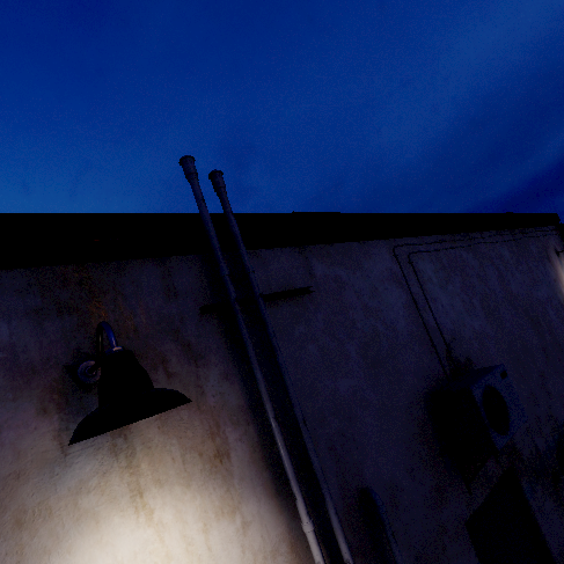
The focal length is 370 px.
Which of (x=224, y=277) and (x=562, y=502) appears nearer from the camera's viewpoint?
(x=224, y=277)

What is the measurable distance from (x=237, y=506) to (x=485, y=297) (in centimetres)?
425

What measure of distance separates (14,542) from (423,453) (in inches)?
111

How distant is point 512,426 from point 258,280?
2590mm

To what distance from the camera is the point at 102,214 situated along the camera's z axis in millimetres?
2104

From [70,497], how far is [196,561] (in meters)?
0.70

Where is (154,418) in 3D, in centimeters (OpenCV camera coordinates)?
(-68, 73, 192)

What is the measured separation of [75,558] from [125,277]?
1364mm

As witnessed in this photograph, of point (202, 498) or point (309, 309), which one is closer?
point (202, 498)

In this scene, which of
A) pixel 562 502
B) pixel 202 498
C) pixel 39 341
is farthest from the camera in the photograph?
pixel 562 502

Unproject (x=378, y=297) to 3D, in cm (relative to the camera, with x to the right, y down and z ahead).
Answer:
(90, 15, 352)

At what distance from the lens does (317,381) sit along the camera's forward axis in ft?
8.83

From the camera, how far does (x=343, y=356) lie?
295cm

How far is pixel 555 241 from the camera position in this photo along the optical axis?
25.9ft

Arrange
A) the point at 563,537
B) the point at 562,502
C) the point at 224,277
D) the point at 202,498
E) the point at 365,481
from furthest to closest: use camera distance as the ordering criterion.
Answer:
the point at 562,502
the point at 563,537
the point at 365,481
the point at 224,277
the point at 202,498

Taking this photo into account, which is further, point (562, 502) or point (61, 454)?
point (562, 502)

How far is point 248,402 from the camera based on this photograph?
2291 millimetres

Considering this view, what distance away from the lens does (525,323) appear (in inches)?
212

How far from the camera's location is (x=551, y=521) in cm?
385

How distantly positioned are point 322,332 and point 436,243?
8.18ft

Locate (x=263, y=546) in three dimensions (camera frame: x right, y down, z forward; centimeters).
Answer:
(-11, 148, 200)

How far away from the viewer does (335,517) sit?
2.20 m

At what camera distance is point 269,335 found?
245cm
